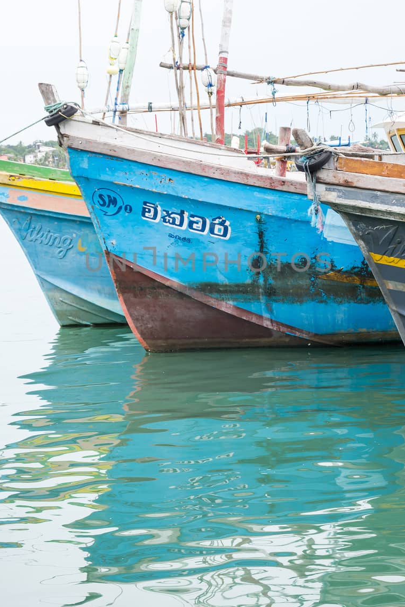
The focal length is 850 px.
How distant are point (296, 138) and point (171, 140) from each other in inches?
97.1

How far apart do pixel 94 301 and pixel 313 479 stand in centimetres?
675

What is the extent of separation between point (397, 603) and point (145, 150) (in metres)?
5.53

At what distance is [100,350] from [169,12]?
12.9ft

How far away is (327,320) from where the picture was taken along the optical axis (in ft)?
28.6

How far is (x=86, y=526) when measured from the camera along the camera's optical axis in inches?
175

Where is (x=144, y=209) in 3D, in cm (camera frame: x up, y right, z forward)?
(94, -57, 839)

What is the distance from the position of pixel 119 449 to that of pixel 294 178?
11.9 ft

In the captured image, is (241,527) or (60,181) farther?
(60,181)

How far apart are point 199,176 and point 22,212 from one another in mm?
3913

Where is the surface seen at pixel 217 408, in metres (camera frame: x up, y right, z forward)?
(-0.83, 0.12, 6.77)

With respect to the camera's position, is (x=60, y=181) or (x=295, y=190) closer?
(x=295, y=190)

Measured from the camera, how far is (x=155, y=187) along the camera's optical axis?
26.9 ft

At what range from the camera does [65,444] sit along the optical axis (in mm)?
5970

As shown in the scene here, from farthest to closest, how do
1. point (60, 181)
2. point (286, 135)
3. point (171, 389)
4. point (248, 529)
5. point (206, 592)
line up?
point (60, 181) > point (286, 135) > point (171, 389) > point (248, 529) > point (206, 592)

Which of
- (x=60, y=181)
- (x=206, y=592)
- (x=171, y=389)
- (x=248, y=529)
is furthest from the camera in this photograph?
(x=60, y=181)

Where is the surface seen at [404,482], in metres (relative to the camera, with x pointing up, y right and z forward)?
(-1.03, 1.16, 4.93)

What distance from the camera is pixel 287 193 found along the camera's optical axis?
809 cm

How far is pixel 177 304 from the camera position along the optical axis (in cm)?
880

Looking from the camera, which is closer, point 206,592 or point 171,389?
point 206,592

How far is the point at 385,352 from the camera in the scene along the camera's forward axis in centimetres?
873

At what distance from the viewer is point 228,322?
884 centimetres

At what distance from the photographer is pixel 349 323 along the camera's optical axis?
28.6ft
